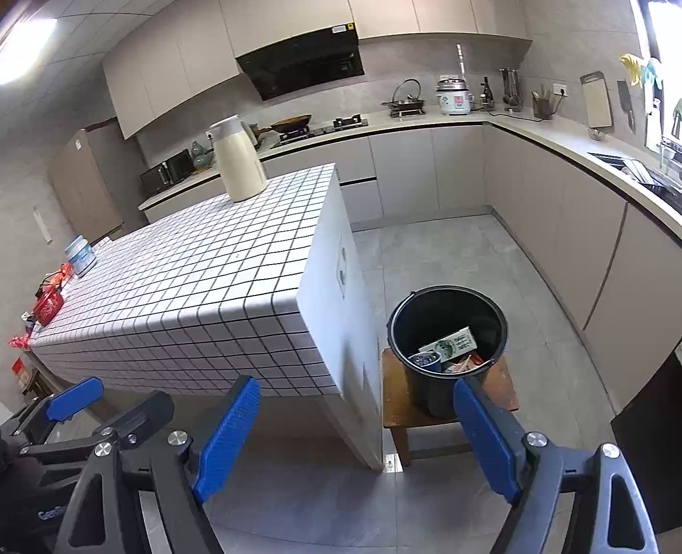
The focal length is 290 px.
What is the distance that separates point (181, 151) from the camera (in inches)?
93.91

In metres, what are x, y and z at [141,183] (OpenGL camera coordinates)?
(-2.043, 0.996, -2.309)

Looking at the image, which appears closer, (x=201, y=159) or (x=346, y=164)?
(x=346, y=164)

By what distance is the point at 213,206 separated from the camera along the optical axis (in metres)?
0.91

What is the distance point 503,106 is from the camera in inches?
75.54

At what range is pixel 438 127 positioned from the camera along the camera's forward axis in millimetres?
1728

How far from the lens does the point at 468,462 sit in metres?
0.81

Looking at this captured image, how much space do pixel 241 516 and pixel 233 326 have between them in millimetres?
977

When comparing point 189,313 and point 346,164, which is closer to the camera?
point 189,313

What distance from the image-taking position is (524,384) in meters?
0.99

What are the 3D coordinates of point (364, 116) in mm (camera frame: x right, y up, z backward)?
(182, 1375, -2171)

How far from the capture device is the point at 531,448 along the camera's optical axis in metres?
0.07

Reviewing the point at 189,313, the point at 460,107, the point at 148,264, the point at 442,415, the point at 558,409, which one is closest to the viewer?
the point at 189,313

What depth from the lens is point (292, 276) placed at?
429 millimetres

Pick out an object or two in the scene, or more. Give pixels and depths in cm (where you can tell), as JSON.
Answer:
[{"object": "small dark cup", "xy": [426, 361]}, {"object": "bucket", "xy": [447, 349], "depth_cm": 61.8}, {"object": "table", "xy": [202, 288], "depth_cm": 47.7}]

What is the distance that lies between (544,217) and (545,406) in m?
0.97

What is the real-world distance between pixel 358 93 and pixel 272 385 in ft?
7.80

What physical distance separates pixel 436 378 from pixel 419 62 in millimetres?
2469
